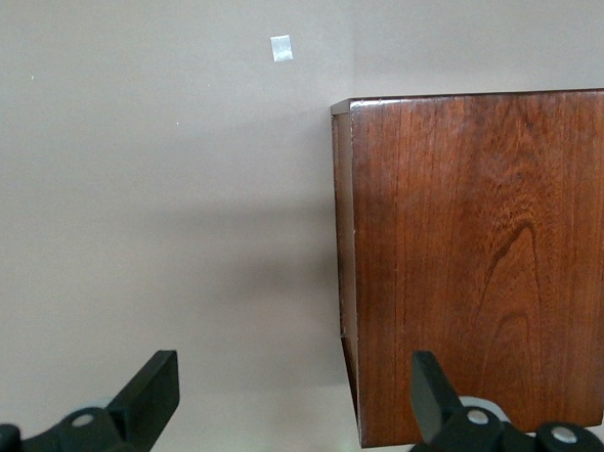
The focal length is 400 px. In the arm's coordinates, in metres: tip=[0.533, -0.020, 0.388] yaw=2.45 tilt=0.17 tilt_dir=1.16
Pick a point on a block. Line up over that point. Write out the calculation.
Block: pixel (482, 204)
Going straight down, the gripper lands at: (298, 186)
Gap right in the image ≈ 0.164 m
Gap up in the image ≈ 0.017 m, after correcting for the viewing angle (in raw pixels, the point is below the landing spot)
Image right, in the arm's axes = (cos(yaw), sin(yaw)) = (cos(2.45), sin(2.45)) = (-0.770, 0.638)
Image up, in the arm's axes = (-sin(yaw), cos(yaw)) = (-0.638, -0.770)
Move = gap right · image right + gap up · image up = 0.164 · (-0.770, 0.638) + 0.017 · (-0.638, -0.770) = (-0.137, 0.092) m
Target = tip + move = (0.533, -0.020) + (-0.137, 0.092) = (0.396, 0.072) m
Length of the move = √((-0.137)² + 0.092²) = 0.165 m
Already lined up (within 0.02 m)? 0.165 ≥ 0.02, so no
